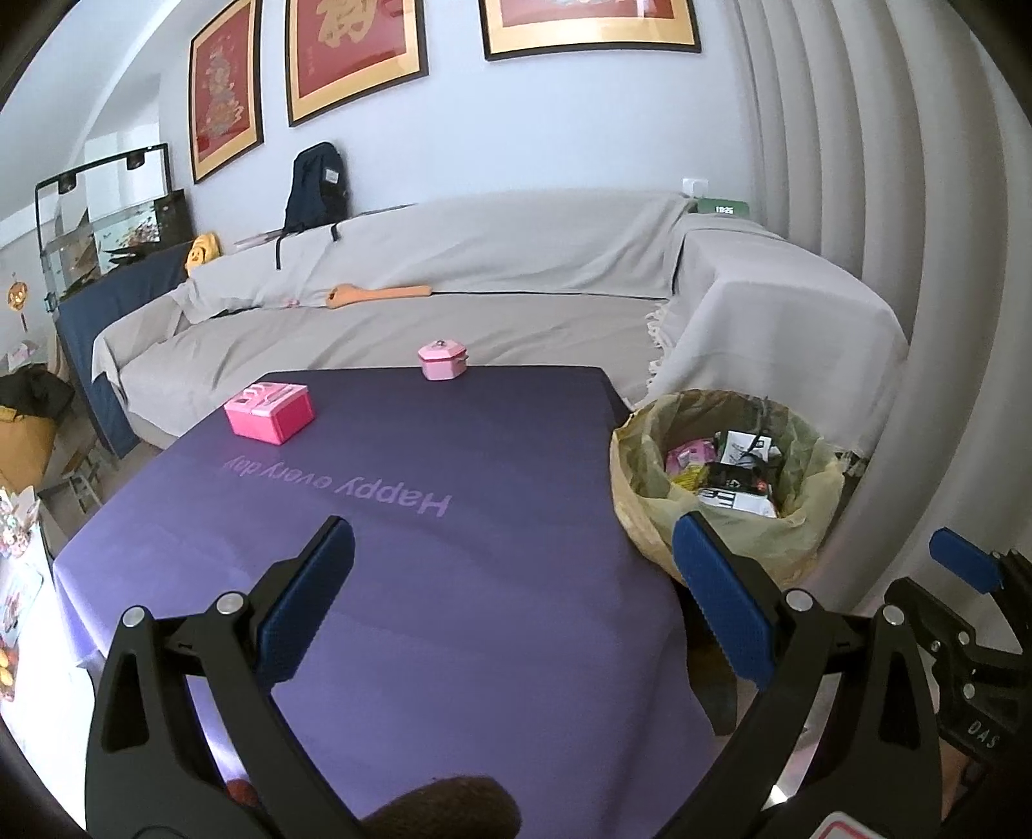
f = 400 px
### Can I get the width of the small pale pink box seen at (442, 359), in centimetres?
About 6.3 centimetres.

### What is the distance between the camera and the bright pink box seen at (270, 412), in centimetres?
About 39.0 centimetres.

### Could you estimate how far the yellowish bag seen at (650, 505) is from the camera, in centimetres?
About 29.1 centimetres.

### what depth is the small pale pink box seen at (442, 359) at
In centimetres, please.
About 52.4 centimetres.

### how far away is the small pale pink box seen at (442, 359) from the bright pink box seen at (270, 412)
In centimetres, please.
About 23.6 centimetres.

